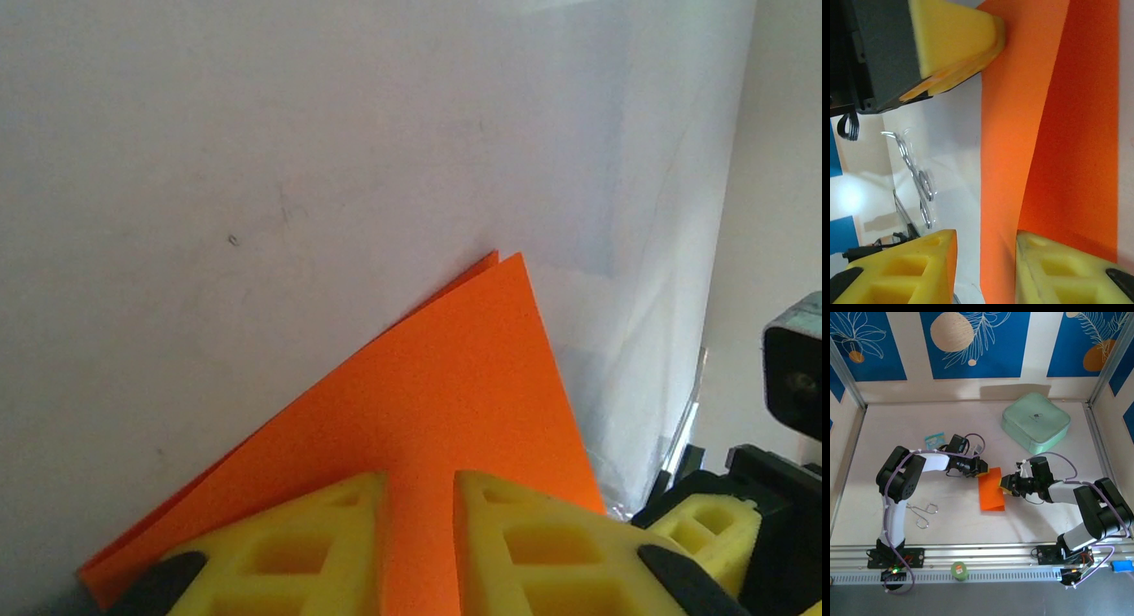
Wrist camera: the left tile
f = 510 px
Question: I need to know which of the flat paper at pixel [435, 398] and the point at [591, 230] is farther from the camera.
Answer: the point at [591, 230]

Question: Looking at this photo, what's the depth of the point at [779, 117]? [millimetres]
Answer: about 481 millimetres

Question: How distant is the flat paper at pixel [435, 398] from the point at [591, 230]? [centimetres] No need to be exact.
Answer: about 10 centimetres

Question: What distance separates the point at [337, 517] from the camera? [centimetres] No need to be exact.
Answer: about 7 centimetres

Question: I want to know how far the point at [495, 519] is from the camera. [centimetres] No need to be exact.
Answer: about 7 centimetres

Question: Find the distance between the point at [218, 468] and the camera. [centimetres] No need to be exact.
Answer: about 7 centimetres

